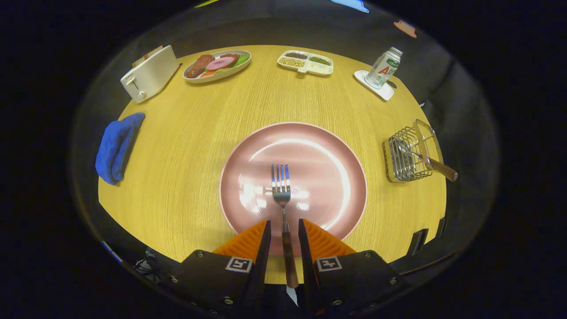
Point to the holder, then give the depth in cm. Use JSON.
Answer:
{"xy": [405, 155], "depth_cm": 19.6}

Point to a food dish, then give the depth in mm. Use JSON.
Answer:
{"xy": [217, 65], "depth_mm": 253}

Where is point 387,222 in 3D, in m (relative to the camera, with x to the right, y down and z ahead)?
(0.176, 0.113, 0.189)

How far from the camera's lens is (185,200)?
0.565ft

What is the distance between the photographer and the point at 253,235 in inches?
4.34

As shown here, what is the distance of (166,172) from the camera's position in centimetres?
18.3

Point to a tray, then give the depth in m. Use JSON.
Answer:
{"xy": [306, 62], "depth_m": 0.300}

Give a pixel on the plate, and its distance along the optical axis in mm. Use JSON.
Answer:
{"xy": [328, 146], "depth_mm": 213}

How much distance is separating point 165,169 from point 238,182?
0.146 meters

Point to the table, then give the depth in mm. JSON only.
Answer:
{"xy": [186, 141], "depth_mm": 205}

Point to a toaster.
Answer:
[148, 72]

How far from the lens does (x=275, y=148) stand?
206 millimetres

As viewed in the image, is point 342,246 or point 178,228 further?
point 178,228

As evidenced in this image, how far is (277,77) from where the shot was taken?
28.3 centimetres

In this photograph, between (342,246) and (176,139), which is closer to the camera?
(342,246)

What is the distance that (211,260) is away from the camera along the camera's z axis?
0.198ft

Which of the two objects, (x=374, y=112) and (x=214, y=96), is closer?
(x=214, y=96)

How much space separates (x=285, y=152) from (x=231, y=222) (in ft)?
0.430

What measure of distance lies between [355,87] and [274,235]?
0.423 meters

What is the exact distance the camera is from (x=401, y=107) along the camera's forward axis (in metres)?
0.312

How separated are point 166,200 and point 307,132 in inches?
10.19

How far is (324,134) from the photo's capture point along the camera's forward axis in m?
0.207

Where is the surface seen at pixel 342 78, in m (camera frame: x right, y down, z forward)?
(0.155, -0.278, 0.315)
